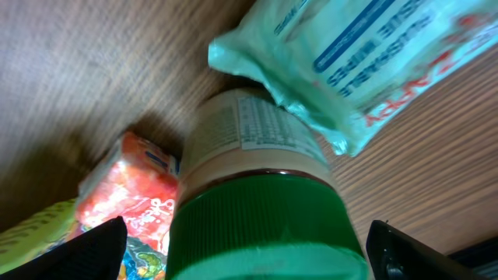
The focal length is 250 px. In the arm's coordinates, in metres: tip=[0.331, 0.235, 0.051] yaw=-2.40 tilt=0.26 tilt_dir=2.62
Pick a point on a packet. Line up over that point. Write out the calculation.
Packet: at (345, 57)
Where the gripper would land: (238, 130)
Gap right in the image ≈ 0.034 m
Gap up in the image ≈ 0.056 m
Image right, in the arm's axes = (cos(yaw), sin(yaw)) = (cos(-2.40), sin(-2.40)) = (-0.737, -0.675)
Image up, in the arm's axes = (-sin(yaw), cos(yaw)) = (0.675, -0.737)
Move = gap right · image right + gap up · image up = 0.034 · (-0.737, -0.675) + 0.056 · (0.675, -0.737) = (0.013, -0.064) m
New position = tip + move = (0.331, 0.235) + (0.013, -0.064) = (0.344, 0.171) m
Length of the move = √(0.013² + (-0.064)²) = 0.065 m
Lined up already (within 0.02 m)? 0.065 ≥ 0.02, so no
